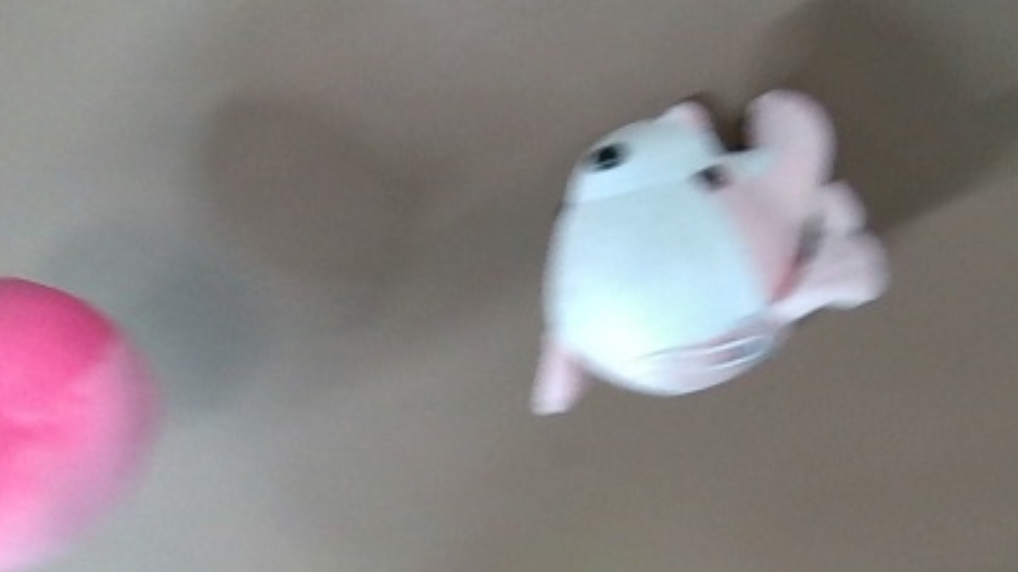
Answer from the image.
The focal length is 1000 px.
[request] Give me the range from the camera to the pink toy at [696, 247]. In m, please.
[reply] It's 0.383 meters away.
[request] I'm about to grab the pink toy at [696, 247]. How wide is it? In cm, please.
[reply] My estimate is 11.0 centimeters.
